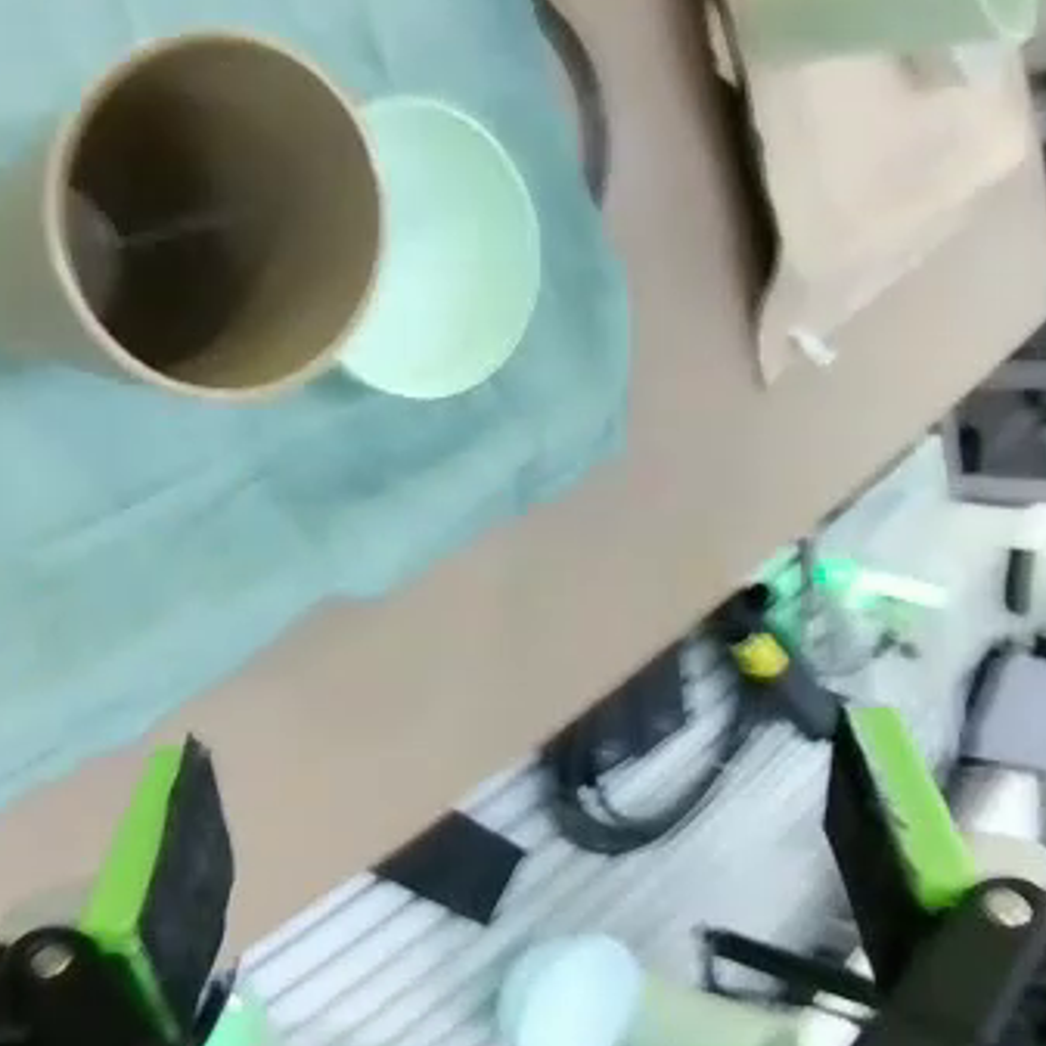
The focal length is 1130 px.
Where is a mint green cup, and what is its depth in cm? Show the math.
Position in the image: (448, 315)
Opposite edges: (432, 397), (458, 109)
Size in pixels = √((458 - 432)² + (397 - 109)²) = 289 px
Actual size ≈ 11.3 cm
Depth = focal length × actual size / size in pixels = 1130 × 11.3 / 289 = 44.2 cm
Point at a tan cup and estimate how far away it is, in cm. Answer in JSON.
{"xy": [184, 243], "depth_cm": 38.6}
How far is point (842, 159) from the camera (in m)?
0.694
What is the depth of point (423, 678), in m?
0.496
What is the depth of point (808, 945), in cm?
96.5
